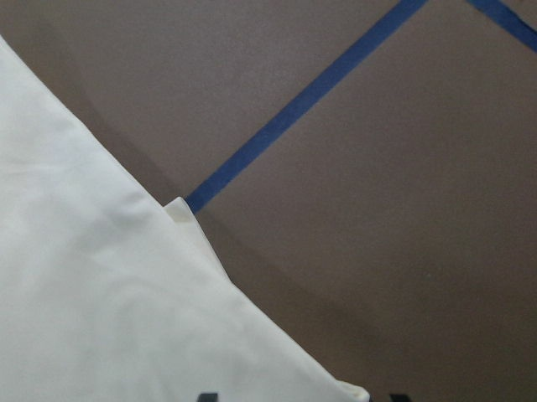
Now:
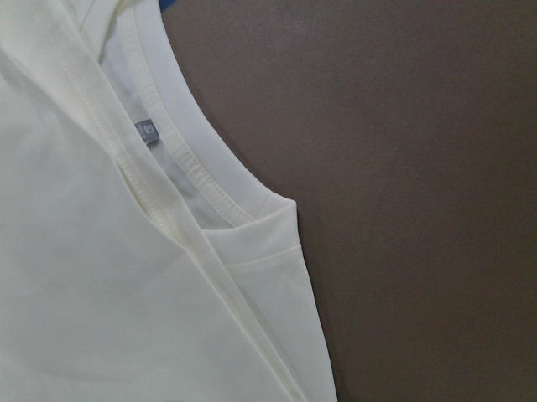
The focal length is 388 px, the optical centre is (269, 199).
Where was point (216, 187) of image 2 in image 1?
out of view
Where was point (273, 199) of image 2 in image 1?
out of view
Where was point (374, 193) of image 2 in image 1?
out of view
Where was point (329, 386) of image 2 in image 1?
out of view
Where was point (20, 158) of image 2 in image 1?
out of view
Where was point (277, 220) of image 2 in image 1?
out of view
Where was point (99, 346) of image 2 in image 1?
out of view
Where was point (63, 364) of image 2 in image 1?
out of view
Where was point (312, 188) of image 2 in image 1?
out of view
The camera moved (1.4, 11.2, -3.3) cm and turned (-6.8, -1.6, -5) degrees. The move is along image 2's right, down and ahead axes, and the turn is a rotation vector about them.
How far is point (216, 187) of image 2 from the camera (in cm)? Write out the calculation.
Match in image 1: out of view, so can't triangulate
Depth ≈ 21.5 cm
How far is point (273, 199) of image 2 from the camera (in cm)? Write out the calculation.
Match in image 1: out of view, so can't triangulate
Depth ≈ 20.7 cm
